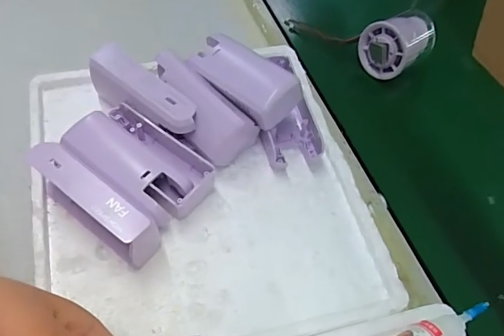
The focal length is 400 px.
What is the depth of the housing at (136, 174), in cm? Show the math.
Endpoints: (87, 115), (197, 206)
Actual span: about 11.3 cm
Span in the image = sqrt((197 - 87)^2 + (206 - 115)^2) = 143 px
Depth = focal length * actual span / span in the image = 400 * 11.3 / 143 = 31.6 cm
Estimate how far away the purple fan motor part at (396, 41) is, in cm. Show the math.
Endpoints: (362, 67), (428, 16)
Actual span: about 9.0 cm
Span in the image = sqrt((428 - 362)^2 + (67 - 16)^2) = 83 px
Depth = focal length * actual span / span in the image = 400 * 9.0 / 83 = 43.4 cm
